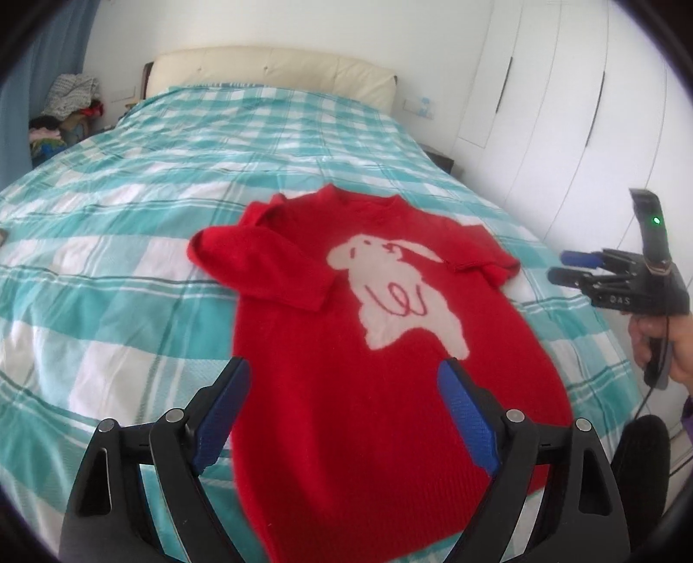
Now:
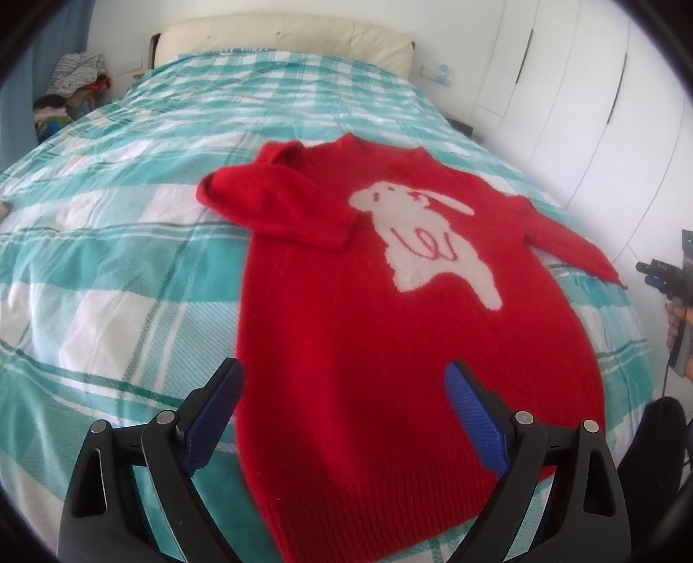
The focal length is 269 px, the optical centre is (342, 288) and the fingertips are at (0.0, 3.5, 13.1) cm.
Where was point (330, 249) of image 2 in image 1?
[310, 311]
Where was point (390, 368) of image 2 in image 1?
[362, 420]
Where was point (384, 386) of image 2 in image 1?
[357, 436]
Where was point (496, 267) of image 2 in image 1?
[465, 317]
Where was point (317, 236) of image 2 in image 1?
[298, 299]
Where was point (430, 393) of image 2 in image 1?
[398, 439]
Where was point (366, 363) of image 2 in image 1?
[341, 416]
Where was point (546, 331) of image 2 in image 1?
[513, 373]
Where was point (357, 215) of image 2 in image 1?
[334, 275]
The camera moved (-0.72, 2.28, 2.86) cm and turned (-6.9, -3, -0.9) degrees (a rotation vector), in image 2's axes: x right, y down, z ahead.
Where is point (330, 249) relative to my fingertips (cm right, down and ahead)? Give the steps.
In image 1: (310, 311)
Lens distortion: small
Corrected for the turn = (310, 311) rotated by (6.9, 3, 0.9) degrees = (324, 278)
Disparity in y = 278 − 249 = 29 px
Pixels from centre = 278 − 288 = -10 px
Depth = (focal length × move down − pixels from centre × move ahead) / disparity = (269 × 2.28 − (-10) × 2.86) / 29 = (613.32 − (-28.6)) / 29 = 641.92 / 29 = 22.1 cm
Right of the camera = (x − centre x) × depth / focal length = (330 − 342) × 22.1 / 269 = -1.0 cm
Down from the camera = (y − centre y) × depth / focal length = (249 − 288) × 22.1 / 269 = -3.2 cm
Offset = (right, down, depth) − fingertips = (-1.0, -3.2, 22.1) − (0.0, 3.5, 13.1) = (-1.0, -6.7, 9.0) cm
Between the fingers? no
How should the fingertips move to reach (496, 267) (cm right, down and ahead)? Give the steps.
In image 1: (465, 317)
Lens distortion: too large to triangulate
Depth by eye ≈ 25.0 cm
Right of the camera ≈ 16.3 cm
Down from the camera ≈ -2.2 cm
Offset = (right, down, depth) − fingertips = (16.3, -2.2, 25.0) − (0.0, 3.5, 13.1) = (16.3, -5.7, 11.9) cm
Between the fingers? no
